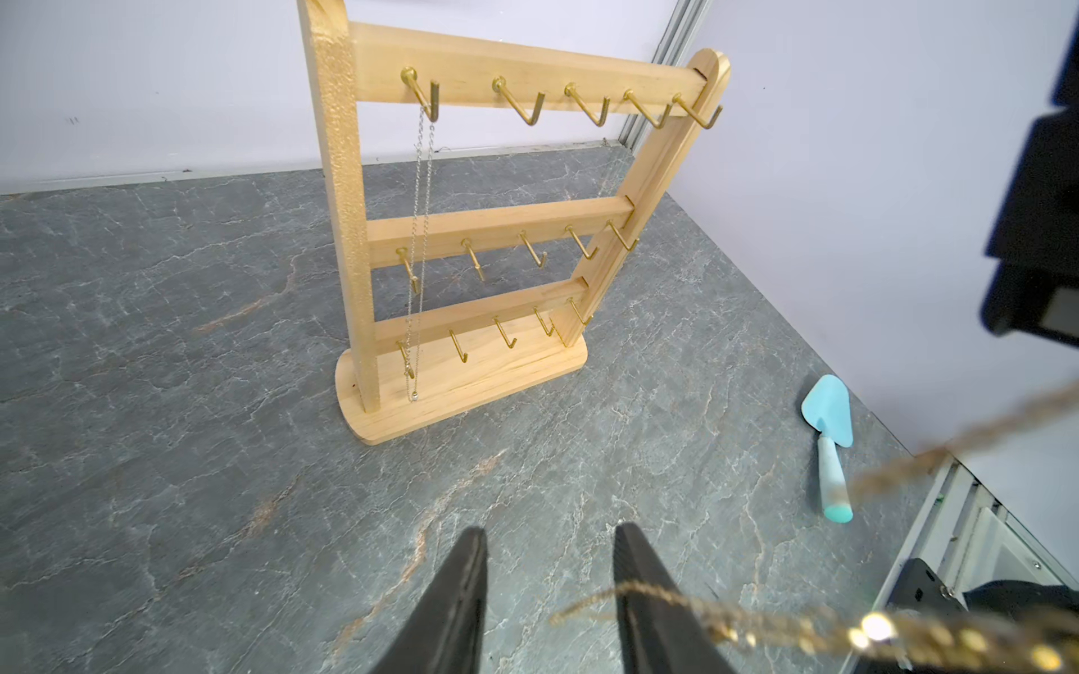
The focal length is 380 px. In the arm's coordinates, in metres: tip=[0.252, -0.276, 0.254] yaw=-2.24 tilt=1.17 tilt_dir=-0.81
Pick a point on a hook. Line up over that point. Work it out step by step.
Hook: pixel (500, 80)
Where the gripper would land: (444, 620)
Offset right in the picture ~ -0.029 m, after correcting for the viewing angle (in raw pixels, the point is right of the landing spot)
Offset up in the picture ~ 0.169 m
Picture right, in the arm's axes = (cos(yaw), sin(yaw)) = (cos(-2.24), sin(-2.24)) = (-0.620, -0.784)
Picture up, in the arm's axes = (-sin(yaw), cos(yaw)) = (0.784, -0.620)
Move = offset right * picture right + offset up * picture up = -0.029 * (-0.620, -0.784) + 0.169 * (0.784, -0.620) = (0.150, -0.082) m
Target = tip + move = (0.252, -0.276) + (0.150, -0.082) = (0.402, -0.358) m
Length of the move = sqrt(0.150**2 + (-0.082)**2) = 0.171 m
Already lined up (within 0.02 m)? 0.171 >= 0.02, so no
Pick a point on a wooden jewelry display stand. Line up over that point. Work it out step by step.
Wooden jewelry display stand: pixel (365, 62)
Where the gripper would land: (444, 620)
Offset right in the picture ~ -0.079 m
Offset up in the picture ~ 0.142 m
Picture right, in the arm's axes = (cos(yaw), sin(yaw)) = (cos(-2.24), sin(-2.24)) = (-0.620, -0.784)
Picture up, in the arm's axes = (-sin(yaw), cos(yaw)) = (0.784, -0.620)
Move = offset right * picture right + offset up * picture up = -0.079 * (-0.620, -0.784) + 0.142 * (0.784, -0.620) = (0.160, -0.026) m
Target = tip + move = (0.252, -0.276) + (0.160, -0.026) = (0.412, -0.302) m
Length of the move = sqrt(0.160**2 + (-0.026)**2) = 0.162 m
Already lined up (within 0.02 m)? 0.162 >= 0.02, so no
